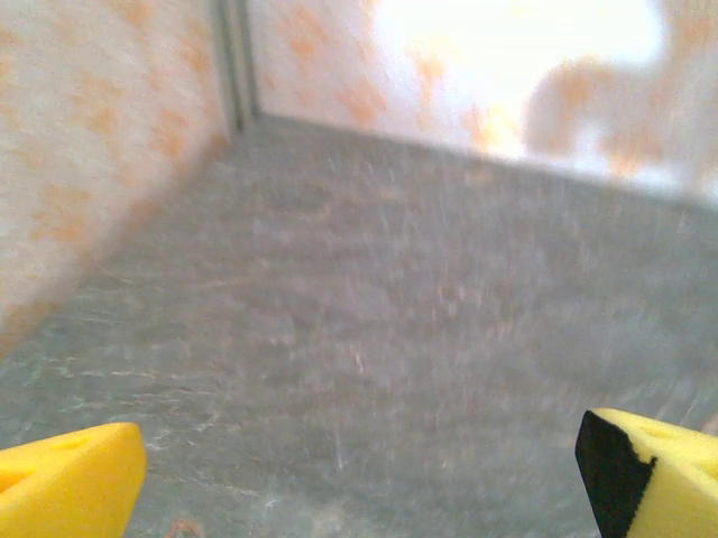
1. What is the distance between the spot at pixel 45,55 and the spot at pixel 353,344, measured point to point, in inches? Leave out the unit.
11.7
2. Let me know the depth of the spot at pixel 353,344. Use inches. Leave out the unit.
12.3
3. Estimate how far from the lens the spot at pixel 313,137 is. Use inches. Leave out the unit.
20.2
